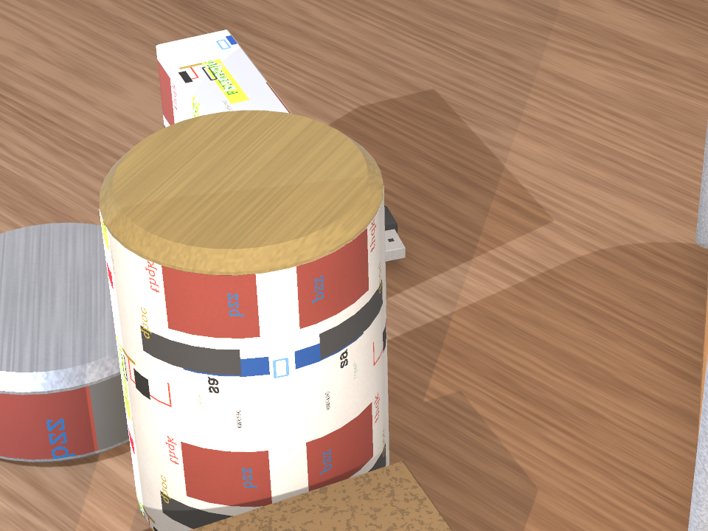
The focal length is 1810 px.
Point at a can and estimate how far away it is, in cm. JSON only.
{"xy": [247, 312], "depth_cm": 44.8}
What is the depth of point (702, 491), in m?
0.32
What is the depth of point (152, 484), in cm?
50.0
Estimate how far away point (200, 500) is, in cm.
48.9
